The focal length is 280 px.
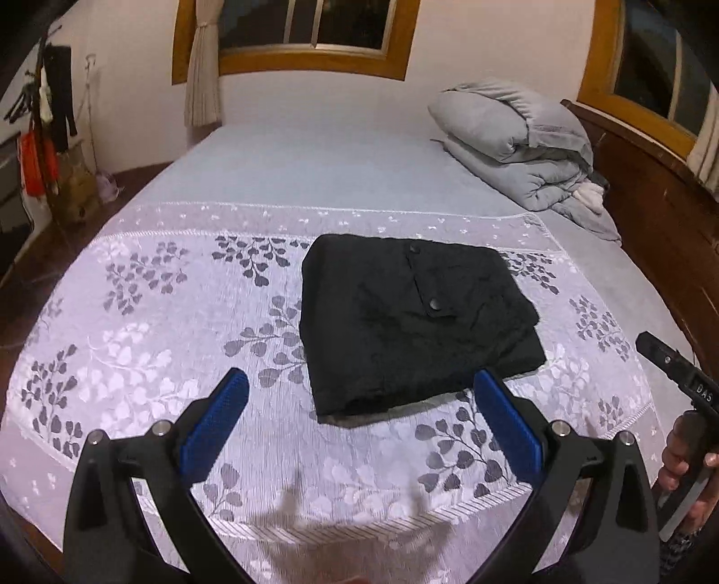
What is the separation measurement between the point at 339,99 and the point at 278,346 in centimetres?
192.9

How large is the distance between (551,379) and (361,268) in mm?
341

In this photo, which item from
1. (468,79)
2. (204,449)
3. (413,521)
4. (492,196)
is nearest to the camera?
(204,449)

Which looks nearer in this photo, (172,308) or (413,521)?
(413,521)

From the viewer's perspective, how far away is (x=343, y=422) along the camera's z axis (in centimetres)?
28.2

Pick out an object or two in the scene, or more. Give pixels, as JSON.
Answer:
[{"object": "leaf-patterned lace cover", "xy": [148, 359]}]

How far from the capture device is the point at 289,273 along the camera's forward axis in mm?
450

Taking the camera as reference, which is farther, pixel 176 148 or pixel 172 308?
pixel 176 148

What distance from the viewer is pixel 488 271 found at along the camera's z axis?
0.385 m

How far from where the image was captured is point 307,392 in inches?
11.86

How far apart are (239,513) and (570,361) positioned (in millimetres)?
528

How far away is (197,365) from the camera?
293 millimetres

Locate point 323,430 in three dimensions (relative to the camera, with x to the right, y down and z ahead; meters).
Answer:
(-0.041, 0.145, 0.271)

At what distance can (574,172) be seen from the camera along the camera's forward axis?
2.818 feet

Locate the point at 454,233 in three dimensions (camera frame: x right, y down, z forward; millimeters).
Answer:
(227, -155, 645)

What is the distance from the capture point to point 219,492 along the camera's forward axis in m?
0.196

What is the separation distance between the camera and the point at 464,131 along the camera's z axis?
981 millimetres

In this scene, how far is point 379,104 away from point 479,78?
857mm
